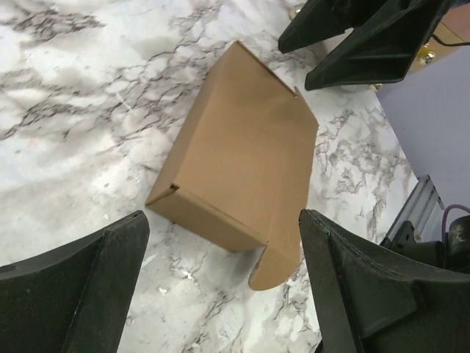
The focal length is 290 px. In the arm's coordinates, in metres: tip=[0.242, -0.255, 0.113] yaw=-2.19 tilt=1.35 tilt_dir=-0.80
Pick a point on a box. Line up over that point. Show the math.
Box: pixel (232, 183)
Spot straight below the gripper: (147, 246)
Offset right in the picture ≈ 0.042 m
Offset up in the picture ≈ 0.046 m
Picture right, in the arm's axes = (cos(yaw), sin(yaw)) = (cos(-2.19), sin(-2.19)) = (-0.580, -0.814)
Picture up, in the arm's axes = (-sin(yaw), cos(yaw)) = (0.814, -0.580)
Move = offset right * picture right + offset up * picture up = 0.042 * (-0.580, -0.814) + 0.046 * (0.814, -0.580) = (0.013, -0.061) m
Target = tip + move = (0.242, -0.255) + (0.013, -0.061) = (0.255, -0.316) m
Distance to move = sqrt(0.013^2 + (-0.061)^2) = 0.062 m
Lined up to begin with (within 0.02 m)? 0.062 >= 0.02, so no
